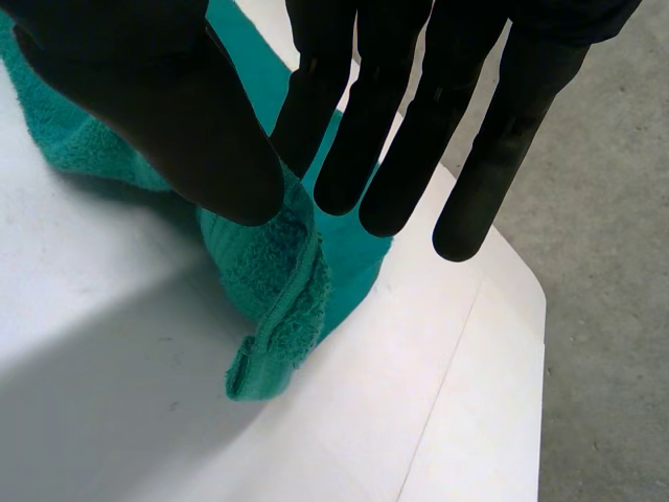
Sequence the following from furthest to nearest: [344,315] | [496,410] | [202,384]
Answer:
[496,410] → [344,315] → [202,384]

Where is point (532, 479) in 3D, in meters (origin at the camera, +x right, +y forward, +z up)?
(0.174, 0.352, -0.200)

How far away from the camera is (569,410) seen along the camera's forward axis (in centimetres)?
74.0

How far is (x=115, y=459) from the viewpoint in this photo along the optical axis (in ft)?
0.559

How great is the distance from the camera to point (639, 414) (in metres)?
0.686

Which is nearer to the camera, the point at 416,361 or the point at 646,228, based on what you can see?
the point at 416,361

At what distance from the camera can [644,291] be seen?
61.6cm

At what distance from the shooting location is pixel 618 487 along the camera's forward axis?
0.749 meters

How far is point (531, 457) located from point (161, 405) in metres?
0.336

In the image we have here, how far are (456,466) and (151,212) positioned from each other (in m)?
0.276

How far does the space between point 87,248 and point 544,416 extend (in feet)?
2.726

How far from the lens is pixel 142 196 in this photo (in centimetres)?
25.3

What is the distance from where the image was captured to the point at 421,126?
0.129 meters

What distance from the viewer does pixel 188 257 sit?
249 millimetres

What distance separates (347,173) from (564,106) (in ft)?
1.896

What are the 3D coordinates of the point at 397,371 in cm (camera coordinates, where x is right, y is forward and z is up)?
(5.1, 31.6, -9.5)

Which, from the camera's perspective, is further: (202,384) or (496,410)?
(496,410)

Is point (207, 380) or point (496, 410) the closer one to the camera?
point (207, 380)

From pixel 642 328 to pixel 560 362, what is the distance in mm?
137

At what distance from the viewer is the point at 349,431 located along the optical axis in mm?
256

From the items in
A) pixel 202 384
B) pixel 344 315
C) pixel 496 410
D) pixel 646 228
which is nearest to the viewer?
pixel 202 384

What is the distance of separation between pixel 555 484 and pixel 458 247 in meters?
0.929

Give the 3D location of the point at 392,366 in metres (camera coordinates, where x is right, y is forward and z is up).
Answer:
(0.047, 0.315, -0.091)
